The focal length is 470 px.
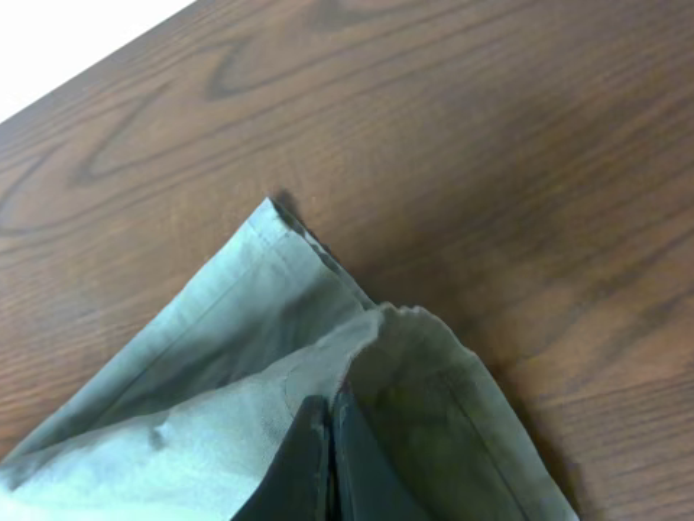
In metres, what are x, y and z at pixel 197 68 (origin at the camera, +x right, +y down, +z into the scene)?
(-0.113, -0.144, 0.346)

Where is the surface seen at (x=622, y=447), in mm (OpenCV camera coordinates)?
(115, 78, 199)

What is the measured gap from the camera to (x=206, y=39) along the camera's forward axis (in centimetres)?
35.0

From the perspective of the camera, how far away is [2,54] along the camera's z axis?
14.99 inches

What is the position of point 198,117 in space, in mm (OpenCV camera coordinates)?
(-107, -103, 333)

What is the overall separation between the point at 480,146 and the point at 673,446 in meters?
0.159

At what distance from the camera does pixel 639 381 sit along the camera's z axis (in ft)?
0.664

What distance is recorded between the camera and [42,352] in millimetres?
335

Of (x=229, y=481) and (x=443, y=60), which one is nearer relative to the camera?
(x=229, y=481)

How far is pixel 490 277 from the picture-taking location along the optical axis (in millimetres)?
235

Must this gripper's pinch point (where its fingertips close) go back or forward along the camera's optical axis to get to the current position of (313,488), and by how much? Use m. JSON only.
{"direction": "back", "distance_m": 0.035}

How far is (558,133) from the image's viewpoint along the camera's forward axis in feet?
0.785

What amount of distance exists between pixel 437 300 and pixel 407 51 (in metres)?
0.152

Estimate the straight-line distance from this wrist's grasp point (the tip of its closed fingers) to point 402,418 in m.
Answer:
0.144

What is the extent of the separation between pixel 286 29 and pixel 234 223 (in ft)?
0.465

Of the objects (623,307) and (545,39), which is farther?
(545,39)

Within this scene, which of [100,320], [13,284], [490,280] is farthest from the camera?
[13,284]

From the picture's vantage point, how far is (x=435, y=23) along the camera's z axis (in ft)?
0.919

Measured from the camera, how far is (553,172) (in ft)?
0.774

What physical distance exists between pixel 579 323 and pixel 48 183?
1.315 ft

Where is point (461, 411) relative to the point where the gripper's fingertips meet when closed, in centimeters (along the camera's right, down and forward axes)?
(5.8, 3.7, 12.9)

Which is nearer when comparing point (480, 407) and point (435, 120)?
point (480, 407)

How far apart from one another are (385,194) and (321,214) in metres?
0.040

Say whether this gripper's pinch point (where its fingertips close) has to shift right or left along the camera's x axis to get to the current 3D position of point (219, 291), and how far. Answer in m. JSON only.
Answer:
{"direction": "left", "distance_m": 0.076}

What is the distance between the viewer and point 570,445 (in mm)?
206

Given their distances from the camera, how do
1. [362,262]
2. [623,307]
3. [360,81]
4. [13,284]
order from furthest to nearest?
[13,284] → [360,81] → [362,262] → [623,307]

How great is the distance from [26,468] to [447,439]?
0.898 ft
